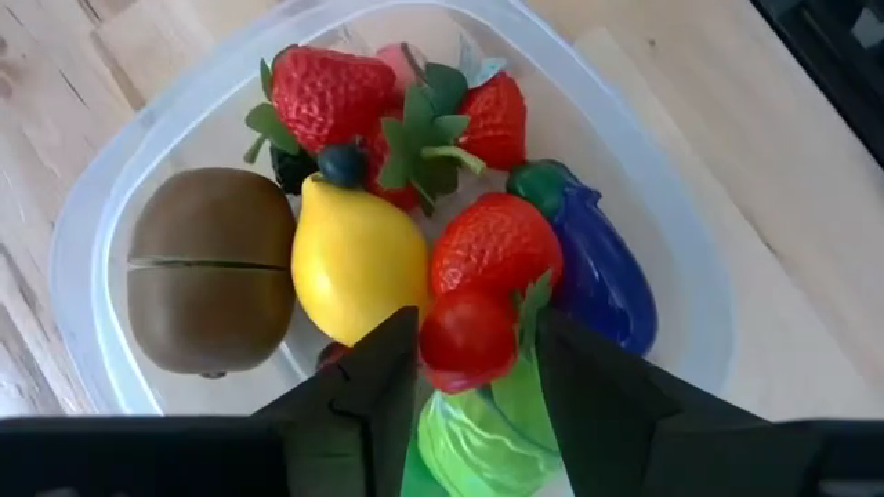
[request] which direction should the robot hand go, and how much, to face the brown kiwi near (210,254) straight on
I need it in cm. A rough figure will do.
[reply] 7 left, 1 up
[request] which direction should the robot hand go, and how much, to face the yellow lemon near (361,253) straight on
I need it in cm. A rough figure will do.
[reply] 3 left, 1 up
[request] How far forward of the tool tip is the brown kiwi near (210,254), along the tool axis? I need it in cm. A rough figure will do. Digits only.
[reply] 2
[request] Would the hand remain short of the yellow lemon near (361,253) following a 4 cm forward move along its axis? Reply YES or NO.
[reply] NO
